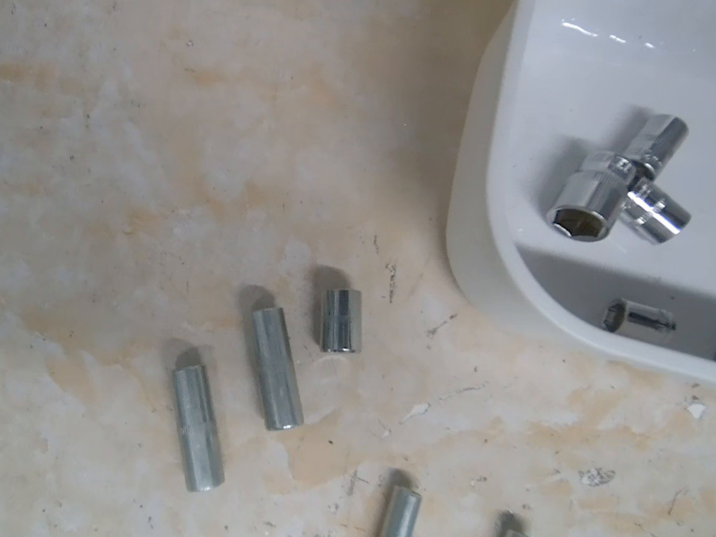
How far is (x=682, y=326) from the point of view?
25.2 centimetres

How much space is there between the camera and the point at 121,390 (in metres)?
0.195

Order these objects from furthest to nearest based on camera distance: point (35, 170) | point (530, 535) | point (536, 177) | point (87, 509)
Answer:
point (536, 177)
point (530, 535)
point (35, 170)
point (87, 509)

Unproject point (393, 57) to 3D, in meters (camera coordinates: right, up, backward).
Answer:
(0.013, 0.094, -0.250)

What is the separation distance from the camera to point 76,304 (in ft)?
0.646

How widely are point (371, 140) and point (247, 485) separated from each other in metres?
0.158

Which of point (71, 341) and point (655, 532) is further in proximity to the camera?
point (655, 532)

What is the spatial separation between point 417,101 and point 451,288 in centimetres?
8.5

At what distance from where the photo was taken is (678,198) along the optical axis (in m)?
0.262

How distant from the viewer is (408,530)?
204 millimetres

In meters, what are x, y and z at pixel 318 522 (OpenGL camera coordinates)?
(-0.018, -0.103, -0.204)

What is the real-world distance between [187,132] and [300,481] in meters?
0.158

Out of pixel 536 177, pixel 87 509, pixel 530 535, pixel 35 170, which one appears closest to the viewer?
pixel 87 509

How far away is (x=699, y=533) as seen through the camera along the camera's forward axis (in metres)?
0.240

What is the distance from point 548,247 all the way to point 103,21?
232 millimetres

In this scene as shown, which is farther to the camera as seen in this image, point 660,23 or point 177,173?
point 660,23

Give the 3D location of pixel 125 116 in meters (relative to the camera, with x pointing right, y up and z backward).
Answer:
(-0.111, 0.068, -0.217)

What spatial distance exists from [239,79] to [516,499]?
21.8 centimetres

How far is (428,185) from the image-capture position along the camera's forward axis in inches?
9.52

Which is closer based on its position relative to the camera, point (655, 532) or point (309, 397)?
point (309, 397)

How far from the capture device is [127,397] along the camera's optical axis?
0.195 meters

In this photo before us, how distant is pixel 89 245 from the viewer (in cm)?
20.3
